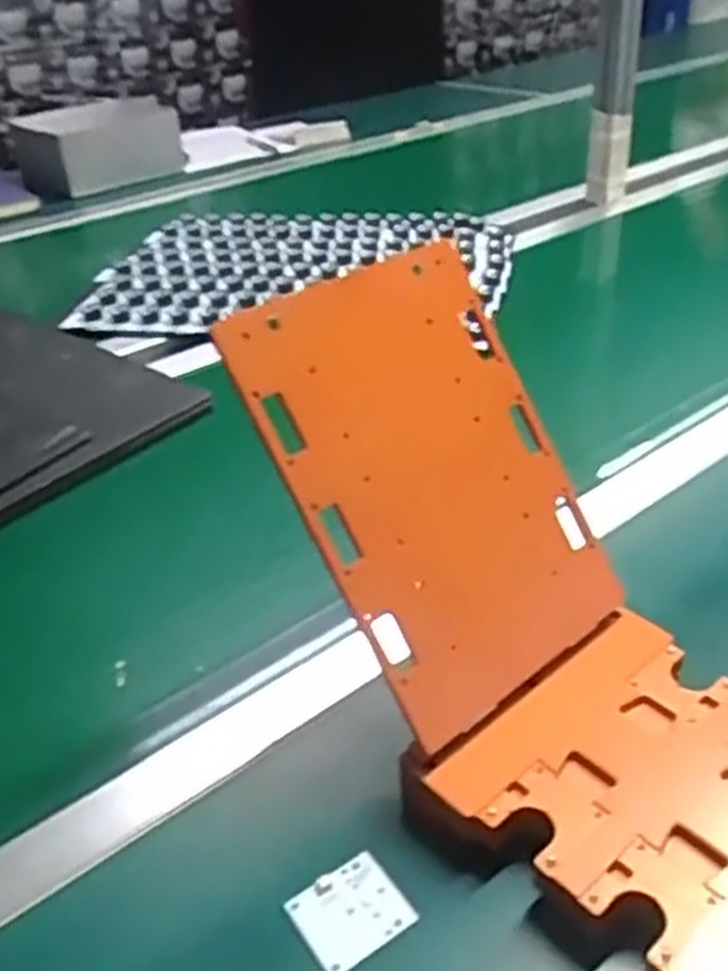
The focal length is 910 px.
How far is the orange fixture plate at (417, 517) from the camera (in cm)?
48.2
